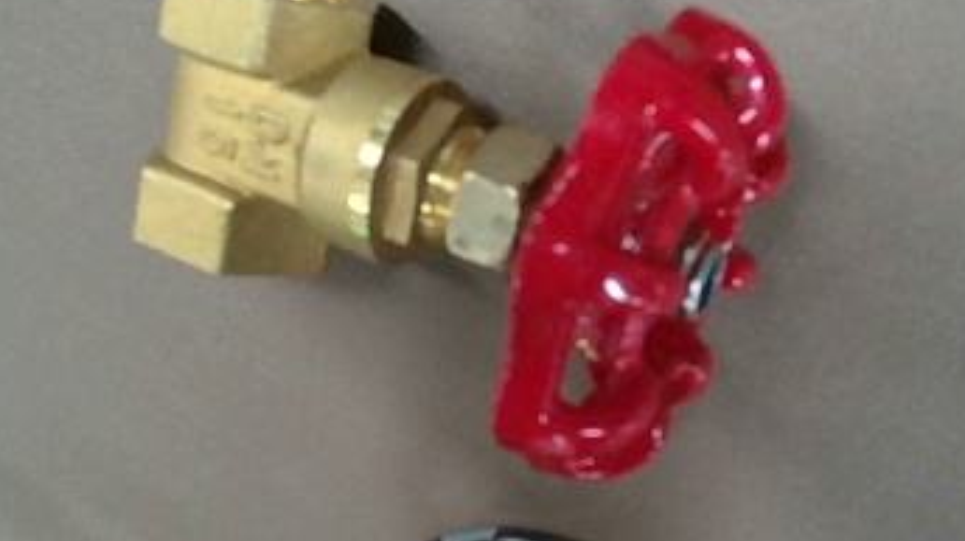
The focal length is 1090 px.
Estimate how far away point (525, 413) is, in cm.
10.5
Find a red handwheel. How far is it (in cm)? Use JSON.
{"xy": [629, 245], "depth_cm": 9.9}
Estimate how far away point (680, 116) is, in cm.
9.8
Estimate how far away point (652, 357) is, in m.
0.121
